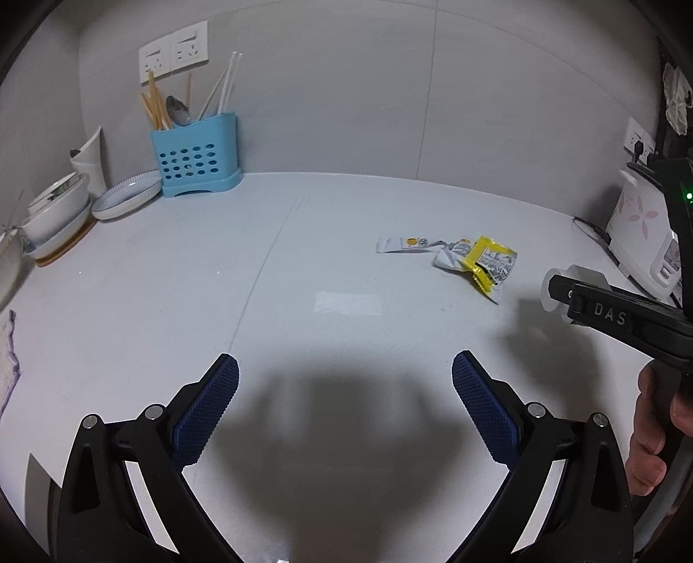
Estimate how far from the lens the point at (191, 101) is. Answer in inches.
13.7
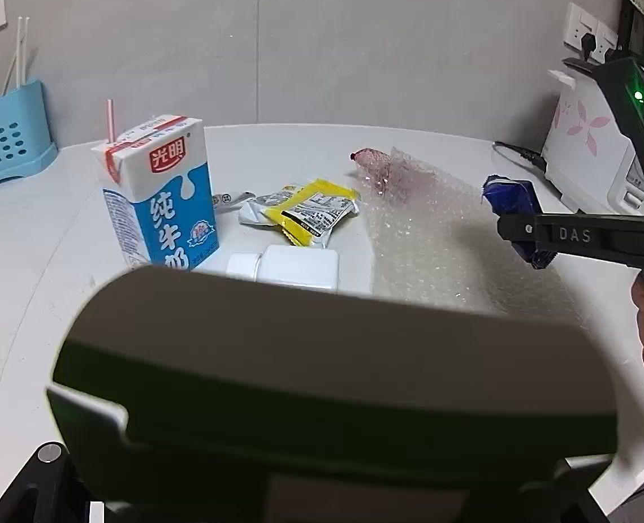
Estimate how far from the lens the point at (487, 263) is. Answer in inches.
11.5
